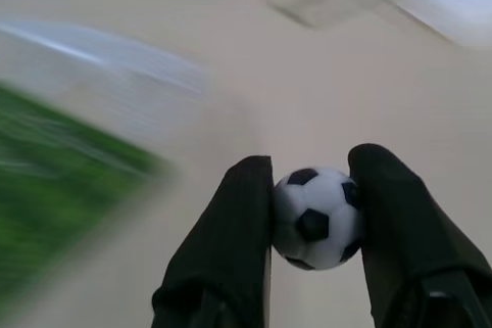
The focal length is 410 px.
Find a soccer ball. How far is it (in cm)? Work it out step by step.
Pixel: (318, 218)
Edge pixels: (317, 168), (317, 268)
Span in the image = 268 - 168 = 100 px
Real span ~ 2.0 cm
Distance from the camera = focal length * real span / span in the image = 410 * 2.0 / 100 = 8.2 cm
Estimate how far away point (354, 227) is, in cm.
7.8
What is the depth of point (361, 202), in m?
0.081
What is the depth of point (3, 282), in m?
0.178
